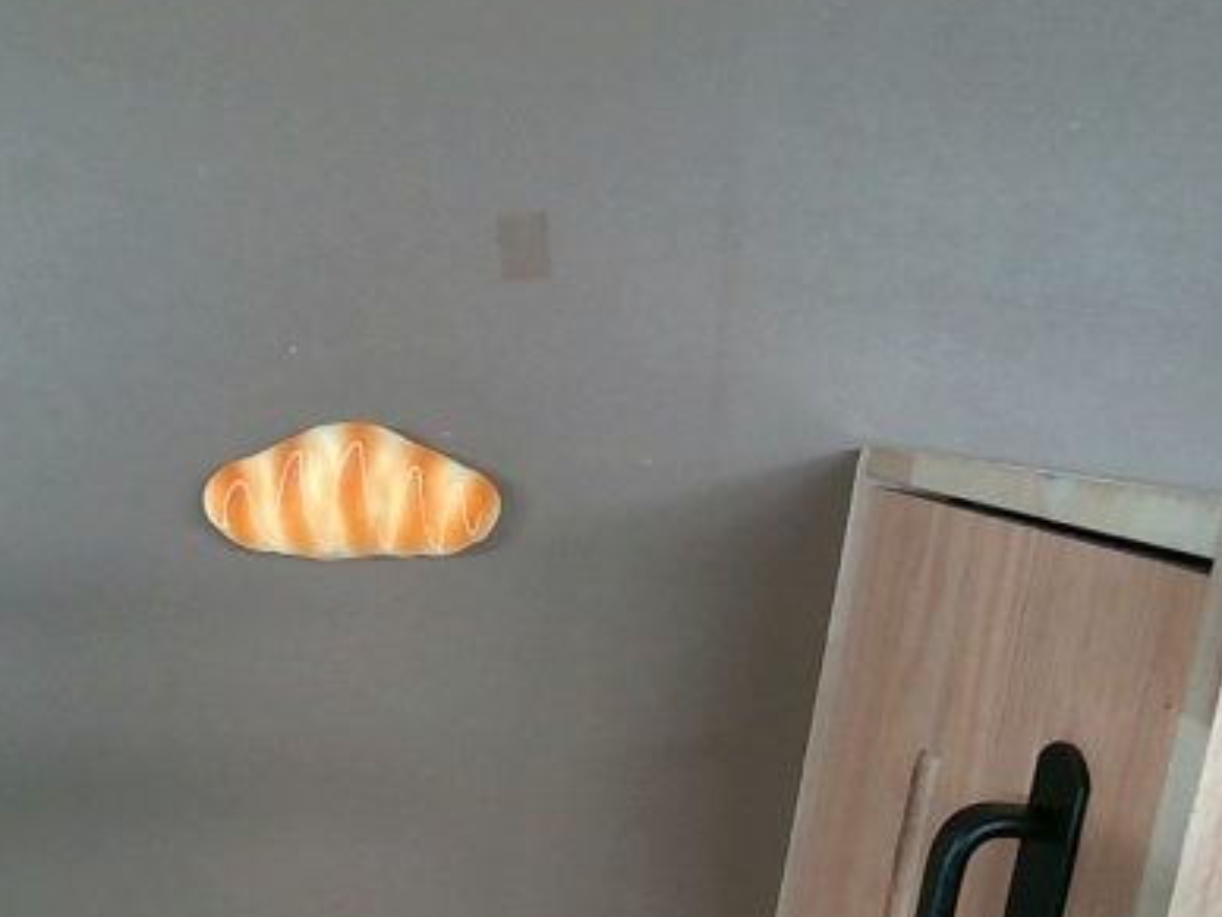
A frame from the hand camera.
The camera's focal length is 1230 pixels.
Input: i wonder if the orange striped croissant-shaped toy is wider than 3 cm
Output: Yes
Input: Check the length of the orange striped croissant-shaped toy. Use a full sentence.
Output: The length of the orange striped croissant-shaped toy is about 13.3 cm.
Input: i need the depth for the black metal-looking handle
Use a full sentence.
Output: The distance from the camera to the black metal-looking handle comes out to 34.6 cm.
Input: Please report the distance between the lens and the orange striped croissant-shaped toy. Use a full sentence.
Output: The camera sees the orange striped croissant-shaped toy at a depth of 55.6 cm.
